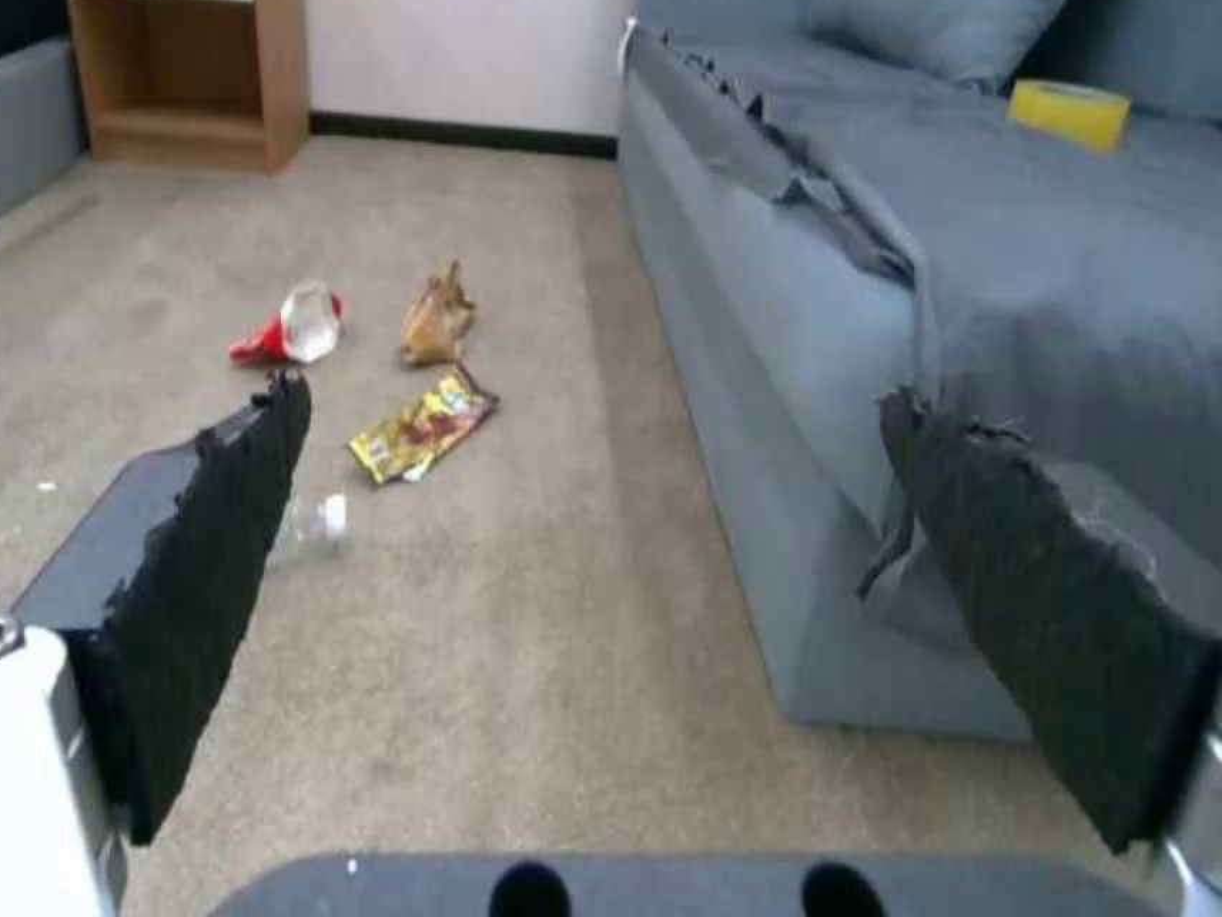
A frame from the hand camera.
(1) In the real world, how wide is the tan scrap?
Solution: Around 9.1 centimeters across.
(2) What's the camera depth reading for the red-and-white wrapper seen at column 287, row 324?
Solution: Around 94.1 centimeters.
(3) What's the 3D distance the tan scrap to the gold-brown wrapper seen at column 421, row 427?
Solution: About 20.3 centimeters apart.
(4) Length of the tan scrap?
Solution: Roughly 16.1 centimeters.
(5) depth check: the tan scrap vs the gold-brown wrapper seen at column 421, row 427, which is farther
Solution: Farther: the tan scrap
